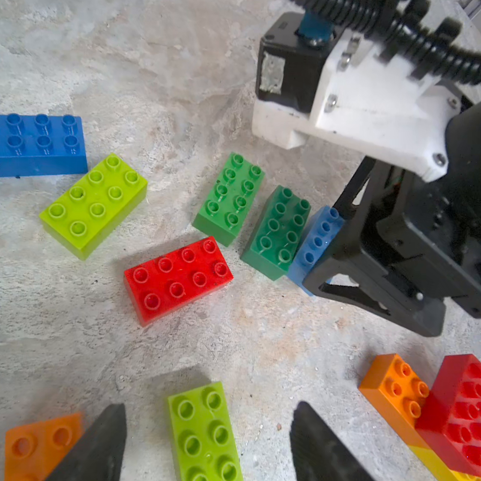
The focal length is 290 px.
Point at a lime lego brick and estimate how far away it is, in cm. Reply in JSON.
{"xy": [88, 212], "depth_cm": 17.4}
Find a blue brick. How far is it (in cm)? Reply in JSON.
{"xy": [19, 144], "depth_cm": 17.3}
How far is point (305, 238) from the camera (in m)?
0.215
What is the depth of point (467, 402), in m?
0.177
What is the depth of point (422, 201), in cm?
13.0
